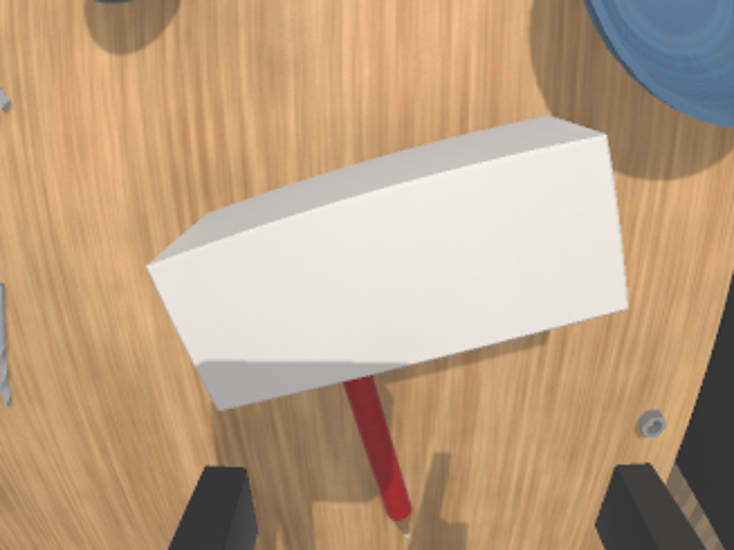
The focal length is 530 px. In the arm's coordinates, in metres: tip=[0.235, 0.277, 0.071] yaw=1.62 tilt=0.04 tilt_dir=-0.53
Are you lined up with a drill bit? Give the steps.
Drill bit: pixel (1, 337)
Going straight down, the gripper lands at: (418, 316)
Gap right in the image ≈ -0.206 m
Gap up in the image ≈ -0.043 m
Image right, in the arm's axes = (cos(yaw), sin(yaw)) = (cos(1.62), sin(1.62)) = (-0.049, 0.999)
Image up, in the arm's axes = (-sin(yaw), cos(yaw)) = (-0.999, -0.049)
Move = gap right × image right + gap up × image up = -0.206 × (-0.049, 0.999) + (-0.043) × (-0.999, -0.049) = (0.053, -0.204) m
Target = tip + move = (0.235, 0.277) + (0.053, -0.204) = (0.288, 0.073) m
Length of the move = √(0.053² + (-0.204)²) = 0.211 m
Lined up (within 0.02 m)? 0.211 ≥ 0.02, so no
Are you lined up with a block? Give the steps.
Block: pixel (398, 261)
Going straight down, the gripper lands at: (418, 316)
Gap right in the image ≈ -0.007 m
Gap up in the image ≈ 0.016 m
Image right, in the arm's axes = (cos(yaw), sin(yaw)) = (cos(1.62), sin(1.62)) = (-0.049, 0.999)
Image up, in the arm's axes = (-sin(yaw), cos(yaw)) = (-0.999, -0.049)
Move = gap right × image right + gap up × image up = -0.007 × (-0.049, 0.999) + 0.016 × (-0.999, -0.049) = (-0.016, -0.008) m
Target = tip + move = (0.235, 0.277) + (-0.016, -0.008) = (0.219, 0.269) m
Length of the move = √((-0.016)² + (-0.008)²) = 0.018 m
Lined up (within 0.02 m)? 0.018 < 0.02, so yes
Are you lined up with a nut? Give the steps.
Nut: pixel (654, 427)
Going straight down, the gripper lands at: (418, 316)
Gap right in the image ≈ 0.128 m
Gap up in the image ≈ -0.087 m
Image right, in the arm's axes = (cos(yaw), sin(yaw)) = (cos(1.62), sin(1.62)) = (-0.049, 0.999)
Image up, in the arm's axes = (-sin(yaw), cos(yaw)) = (-0.999, -0.049)
Move = gap right × image right + gap up × image up = 0.128 × (-0.049, 0.999) + (-0.087) × (-0.999, -0.049) = (0.081, 0.132) m
Target = tip + move = (0.235, 0.277) + (0.081, 0.132) = (0.316, 0.409) m
Length of the move = √(0.081² + 0.132²) = 0.155 m
Lined up (within 0.02 m)? 0.155 ≥ 0.02, so no
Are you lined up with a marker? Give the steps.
Marker: pixel (380, 450)
Going straight down, the gripper lands at: (418, 316)
Gap right in the image ≈ -0.011 m
Gap up in the image ≈ -0.091 m
Image right, in the arm's axes = (cos(yaw), sin(yaw)) = (cos(1.62), sin(1.62)) = (-0.049, 0.999)
Image up, in the arm's axes = (-sin(yaw), cos(yaw)) = (-0.999, -0.049)
Move = gap right × image right + gap up × image up = -0.011 × (-0.049, 0.999) + (-0.091) × (-0.999, -0.049) = (0.091, -0.007) m
Target = tip + move = (0.235, 0.277) + (0.091, -0.007) = (0.326, 0.270) m
Length of the move = √(0.091² + (-0.007)²) = 0.091 m
Lined up (within 0.02 m)? 0.091 ≥ 0.02, so no
